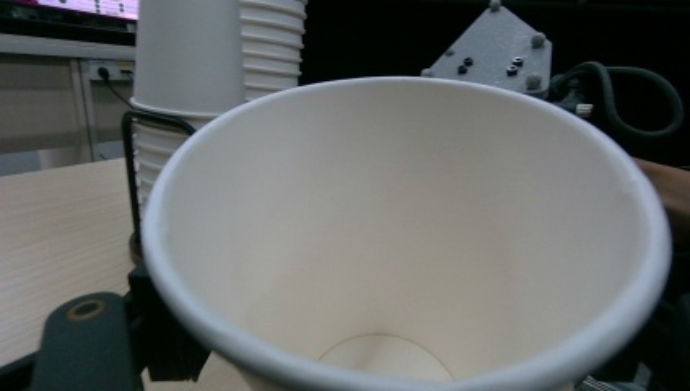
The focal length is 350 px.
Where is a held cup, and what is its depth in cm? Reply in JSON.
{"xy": [407, 237], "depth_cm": 14.1}
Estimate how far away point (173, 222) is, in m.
0.070
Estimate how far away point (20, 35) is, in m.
1.269
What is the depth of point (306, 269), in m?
0.133
